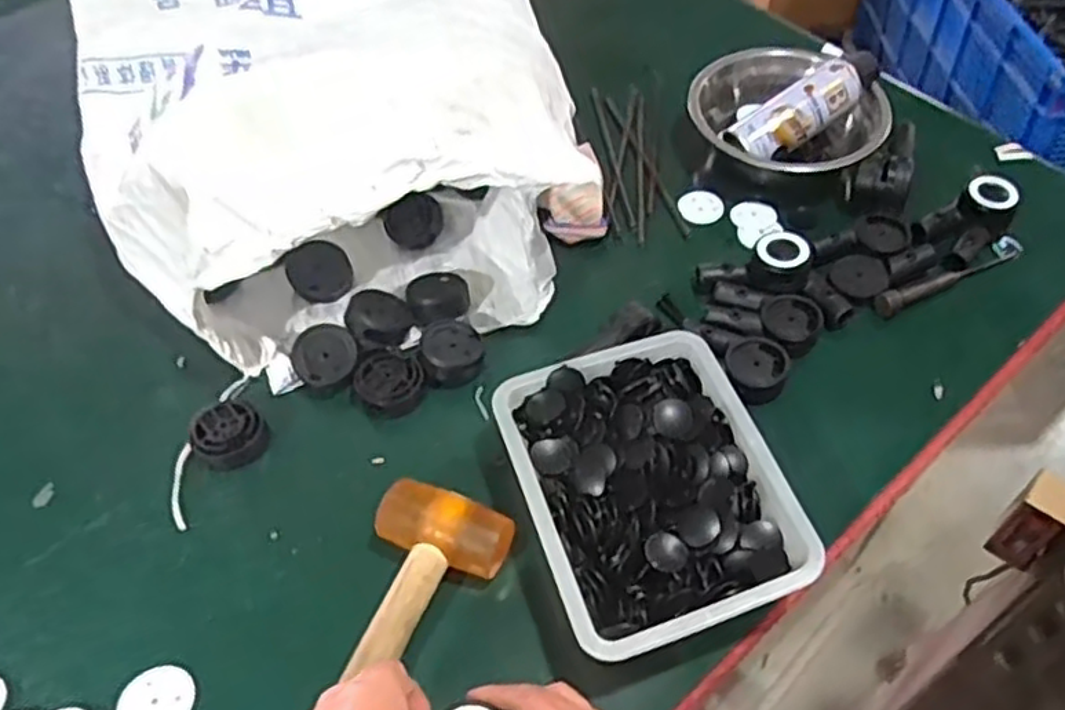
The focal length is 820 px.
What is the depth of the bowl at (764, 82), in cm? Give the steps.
Endpoints: (688, 120), (894, 120)
Real size ≈ 22.1 cm
Apparent size = 894 − 688 = 206 px
Distance = focal length × real size ÷ apparent size = 820 × 22.1 ÷ 206 = 88.0 cm
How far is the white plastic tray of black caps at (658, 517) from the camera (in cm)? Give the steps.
Endpoints: (606, 348), (711, 628)
Real size ≈ 22.5 cm
Apparent size = √((711 − 606)² + (628 − 348)²) = 299 px
Distance = focal length × real size ÷ apparent size = 820 × 22.5 ÷ 299 = 61.7 cm
